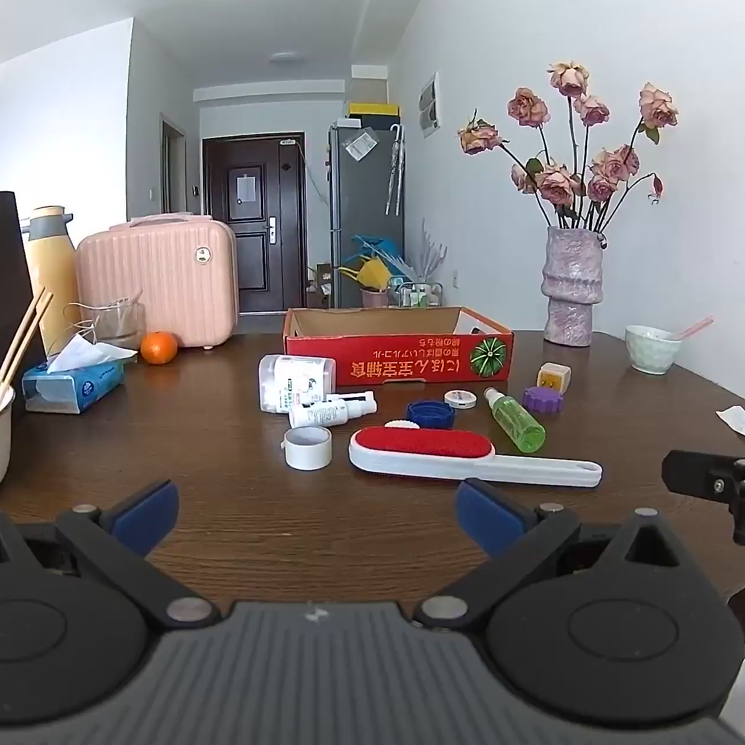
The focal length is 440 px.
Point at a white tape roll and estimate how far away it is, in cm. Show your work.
Position in the image: (307, 447)
Edge pixels: (283, 448), (331, 448)
Apparent size = 331 - 283 = 48 px
Real size: about 4.4 cm
Depth = focal length * real size / apparent size = 440 * 4.4 / 48 = 40.3 cm
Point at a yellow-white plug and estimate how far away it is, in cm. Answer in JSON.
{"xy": [554, 376], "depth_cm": 54.3}
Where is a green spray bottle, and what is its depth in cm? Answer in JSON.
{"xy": [514, 421], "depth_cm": 42.5}
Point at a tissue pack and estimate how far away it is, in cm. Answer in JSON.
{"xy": [72, 382], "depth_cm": 49.9}
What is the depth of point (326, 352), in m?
0.581
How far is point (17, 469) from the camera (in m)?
0.376
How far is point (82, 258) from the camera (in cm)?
70.9
